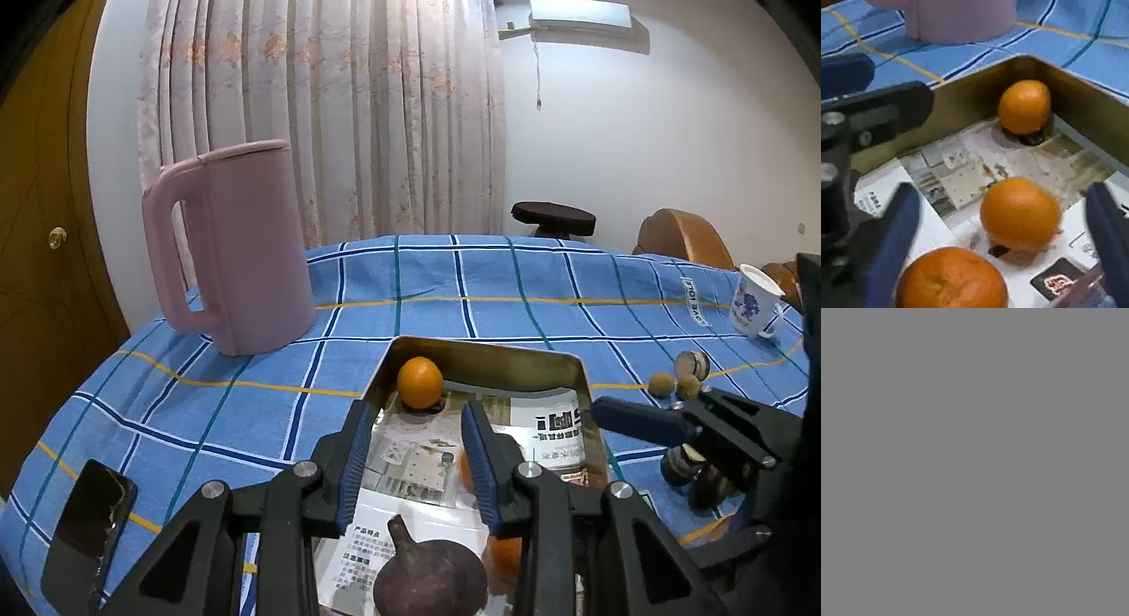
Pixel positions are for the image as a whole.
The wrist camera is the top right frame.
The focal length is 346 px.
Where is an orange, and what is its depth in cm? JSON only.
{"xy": [1020, 213], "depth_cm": 15.1}
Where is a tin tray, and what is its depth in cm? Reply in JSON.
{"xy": [1123, 122], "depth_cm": 19.6}
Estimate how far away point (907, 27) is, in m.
0.394
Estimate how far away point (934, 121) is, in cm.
22.9
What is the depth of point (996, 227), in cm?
15.4
